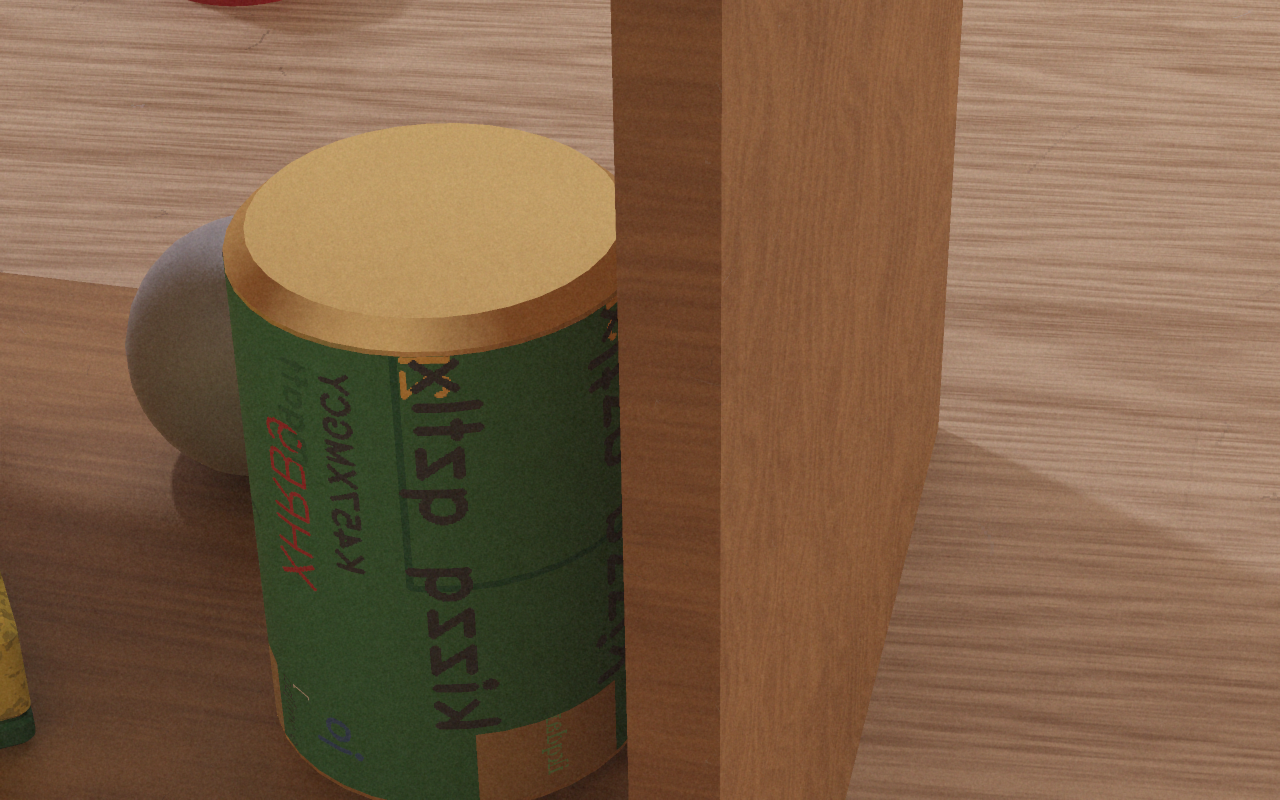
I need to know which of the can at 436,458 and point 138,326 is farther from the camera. point 138,326
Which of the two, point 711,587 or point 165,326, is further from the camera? point 165,326
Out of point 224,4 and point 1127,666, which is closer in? point 1127,666
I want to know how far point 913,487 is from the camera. 59.3 cm
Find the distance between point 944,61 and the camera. 55.1 cm
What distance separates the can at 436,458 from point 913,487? 16.2 cm
